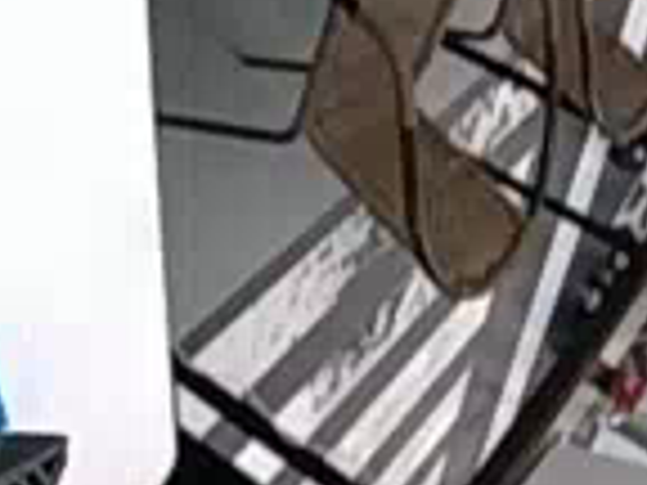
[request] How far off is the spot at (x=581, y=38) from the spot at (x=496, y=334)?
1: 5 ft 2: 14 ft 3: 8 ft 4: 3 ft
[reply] 2
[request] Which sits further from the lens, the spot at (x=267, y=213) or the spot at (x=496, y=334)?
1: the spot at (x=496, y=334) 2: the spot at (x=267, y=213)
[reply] 1
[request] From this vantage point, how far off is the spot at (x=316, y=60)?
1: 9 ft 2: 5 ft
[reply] 2
